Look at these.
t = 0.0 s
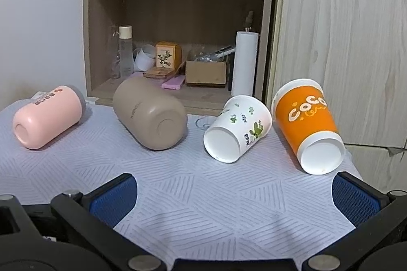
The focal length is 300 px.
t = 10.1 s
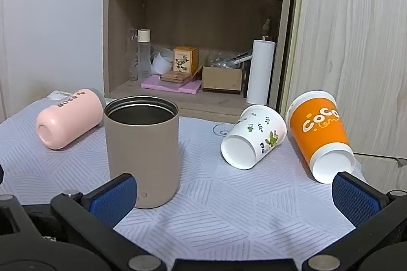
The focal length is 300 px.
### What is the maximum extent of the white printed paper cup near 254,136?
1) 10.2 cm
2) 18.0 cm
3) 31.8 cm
1

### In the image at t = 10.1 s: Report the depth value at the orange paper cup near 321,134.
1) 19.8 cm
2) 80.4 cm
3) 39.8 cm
3

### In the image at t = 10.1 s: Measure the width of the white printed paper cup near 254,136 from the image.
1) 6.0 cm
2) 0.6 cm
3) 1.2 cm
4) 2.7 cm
1

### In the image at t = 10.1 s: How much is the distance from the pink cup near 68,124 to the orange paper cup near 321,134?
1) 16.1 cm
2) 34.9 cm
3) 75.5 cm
2

